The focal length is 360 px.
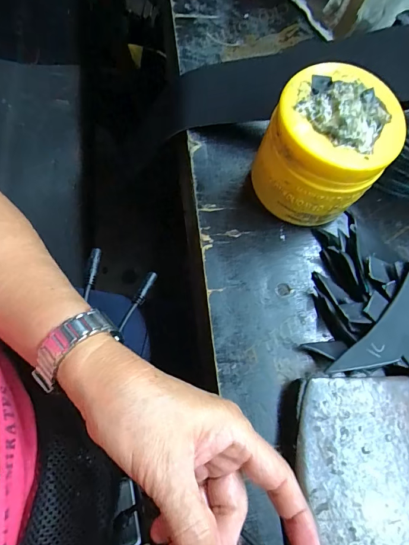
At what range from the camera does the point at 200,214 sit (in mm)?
322

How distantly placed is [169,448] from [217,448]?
0.029 m

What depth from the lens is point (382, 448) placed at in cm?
25.8

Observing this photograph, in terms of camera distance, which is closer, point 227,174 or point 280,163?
point 280,163

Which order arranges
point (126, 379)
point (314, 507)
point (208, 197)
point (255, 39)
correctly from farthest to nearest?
point (255, 39) → point (208, 197) → point (314, 507) → point (126, 379)

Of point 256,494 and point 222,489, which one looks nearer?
point 222,489

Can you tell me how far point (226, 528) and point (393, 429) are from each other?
5.86 inches

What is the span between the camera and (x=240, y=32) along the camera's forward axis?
1.298ft

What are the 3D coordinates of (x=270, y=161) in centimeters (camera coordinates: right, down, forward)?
(5.1, -8.6, 28.0)

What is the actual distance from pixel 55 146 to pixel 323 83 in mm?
453

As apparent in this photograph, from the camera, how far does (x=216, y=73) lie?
0.358 metres

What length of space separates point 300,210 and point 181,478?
0.213 meters

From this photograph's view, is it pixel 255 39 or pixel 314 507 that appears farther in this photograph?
pixel 255 39

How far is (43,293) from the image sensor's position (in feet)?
0.732

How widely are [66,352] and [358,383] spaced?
21.0cm

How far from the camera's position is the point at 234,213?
0.326m

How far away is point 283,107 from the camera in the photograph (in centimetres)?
25.6

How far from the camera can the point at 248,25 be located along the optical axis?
398 mm

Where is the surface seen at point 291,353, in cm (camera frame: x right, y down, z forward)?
(7.1, 6.7, 29.3)

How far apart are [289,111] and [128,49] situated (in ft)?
3.748

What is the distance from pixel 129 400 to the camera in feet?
0.592

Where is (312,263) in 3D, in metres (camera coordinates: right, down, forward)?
(0.097, -0.008, 0.320)

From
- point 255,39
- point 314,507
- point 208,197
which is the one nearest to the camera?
point 314,507
